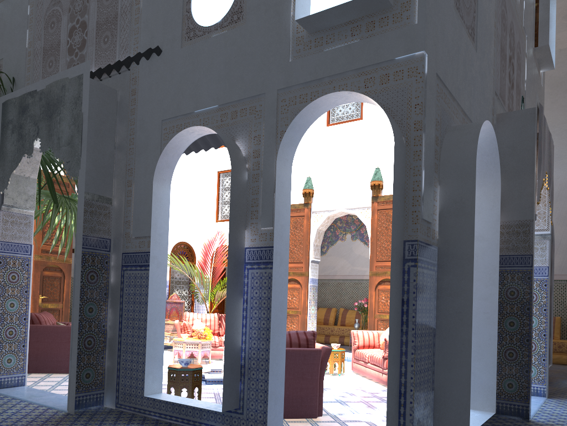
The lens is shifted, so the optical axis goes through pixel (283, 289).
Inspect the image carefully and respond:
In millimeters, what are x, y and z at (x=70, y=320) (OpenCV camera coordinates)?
(-4144, 603, 9416)

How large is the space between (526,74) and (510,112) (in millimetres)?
1614

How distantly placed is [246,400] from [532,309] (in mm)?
2202

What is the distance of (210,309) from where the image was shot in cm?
919

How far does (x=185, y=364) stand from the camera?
3983 millimetres

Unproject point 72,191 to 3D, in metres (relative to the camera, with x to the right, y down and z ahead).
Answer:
(-2.98, -1.39, 6.85)

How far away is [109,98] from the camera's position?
3.52 metres

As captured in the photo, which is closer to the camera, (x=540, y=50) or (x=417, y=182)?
(x=417, y=182)

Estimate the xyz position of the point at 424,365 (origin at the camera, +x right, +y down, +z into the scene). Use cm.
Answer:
(69, 37, 236)

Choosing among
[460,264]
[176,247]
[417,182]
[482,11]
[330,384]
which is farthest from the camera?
[176,247]

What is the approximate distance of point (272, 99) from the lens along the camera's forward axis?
2.76m

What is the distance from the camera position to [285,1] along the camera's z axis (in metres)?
2.74

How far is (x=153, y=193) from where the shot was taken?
10.2 feet

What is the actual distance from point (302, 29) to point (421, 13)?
68cm

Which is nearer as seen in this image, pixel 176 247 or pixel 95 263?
pixel 95 263

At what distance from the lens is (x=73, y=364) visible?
3254 mm

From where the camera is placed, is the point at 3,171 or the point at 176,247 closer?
the point at 3,171

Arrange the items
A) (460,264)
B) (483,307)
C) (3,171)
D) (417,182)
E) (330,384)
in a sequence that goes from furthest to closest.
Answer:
1. (330,384)
2. (3,171)
3. (483,307)
4. (460,264)
5. (417,182)

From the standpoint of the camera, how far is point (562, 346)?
733 cm

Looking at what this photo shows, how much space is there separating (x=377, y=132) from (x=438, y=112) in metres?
5.17

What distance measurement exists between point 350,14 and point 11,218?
3127mm

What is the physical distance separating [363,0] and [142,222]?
1.93 metres

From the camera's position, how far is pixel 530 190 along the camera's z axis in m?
3.61
